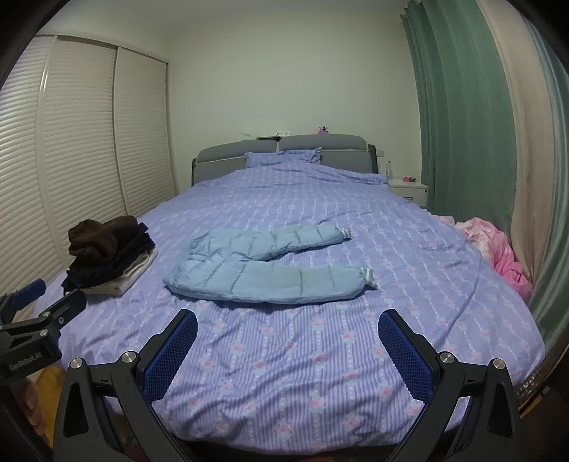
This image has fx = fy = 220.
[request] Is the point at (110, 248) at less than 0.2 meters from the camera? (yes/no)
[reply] no
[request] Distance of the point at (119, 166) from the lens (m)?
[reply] 1.45 meters
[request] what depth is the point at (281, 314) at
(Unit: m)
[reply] 0.44 meters
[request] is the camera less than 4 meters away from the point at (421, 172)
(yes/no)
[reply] yes
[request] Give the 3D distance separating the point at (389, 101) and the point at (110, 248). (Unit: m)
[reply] 2.54 meters
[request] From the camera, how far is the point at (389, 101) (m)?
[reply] 1.78 meters
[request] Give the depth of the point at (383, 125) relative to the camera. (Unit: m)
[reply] 1.93 meters
